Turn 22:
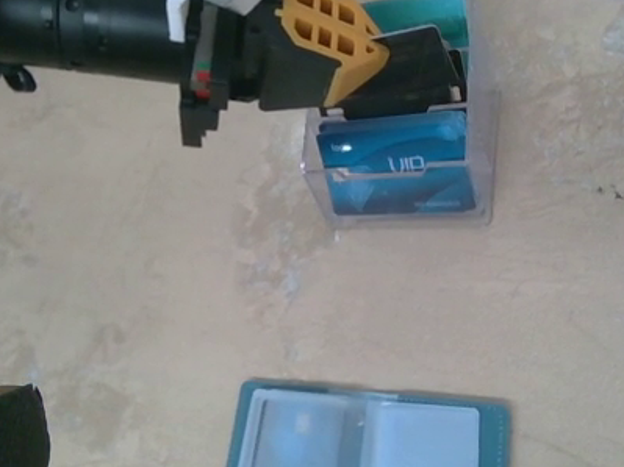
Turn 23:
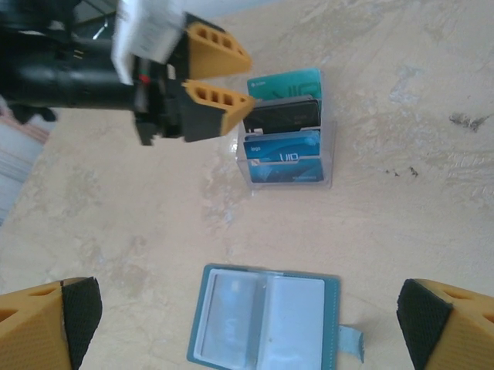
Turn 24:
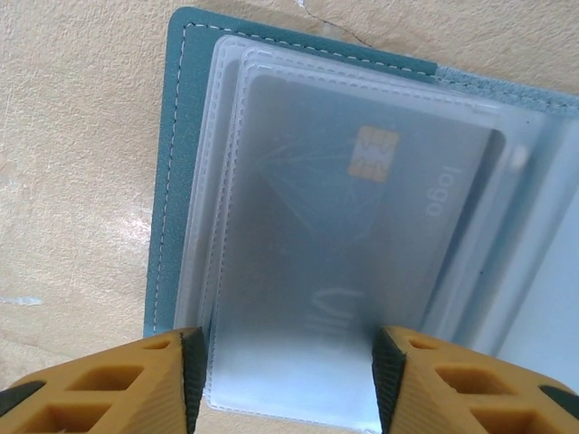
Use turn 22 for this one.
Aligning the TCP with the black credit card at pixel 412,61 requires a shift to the right.
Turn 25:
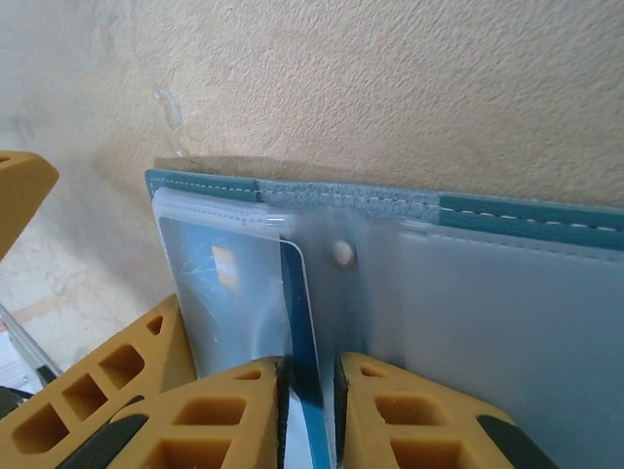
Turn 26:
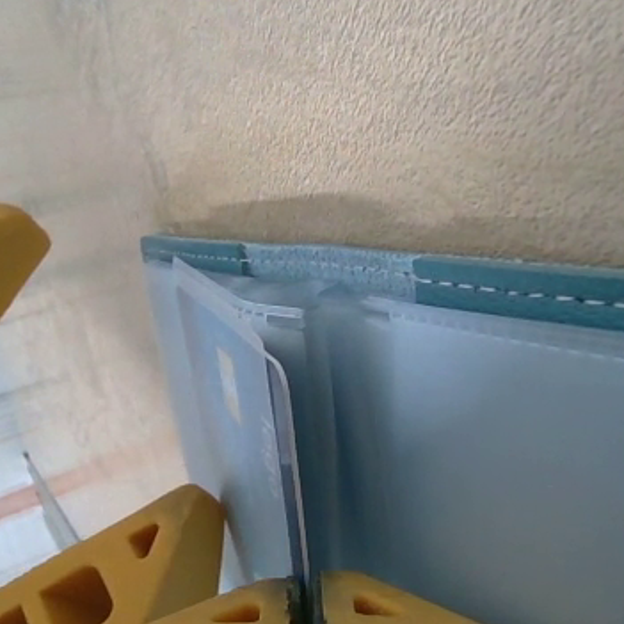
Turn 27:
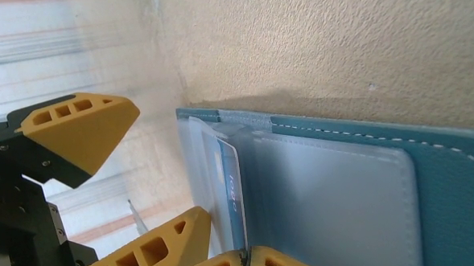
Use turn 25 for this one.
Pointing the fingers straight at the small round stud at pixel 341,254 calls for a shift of 0.6 cm to the right and 3.1 cm up.
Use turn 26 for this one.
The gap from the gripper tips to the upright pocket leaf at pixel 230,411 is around 3.7 cm.
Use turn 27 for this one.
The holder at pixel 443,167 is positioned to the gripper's right.
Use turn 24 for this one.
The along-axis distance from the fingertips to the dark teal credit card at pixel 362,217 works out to 0.7 cm.
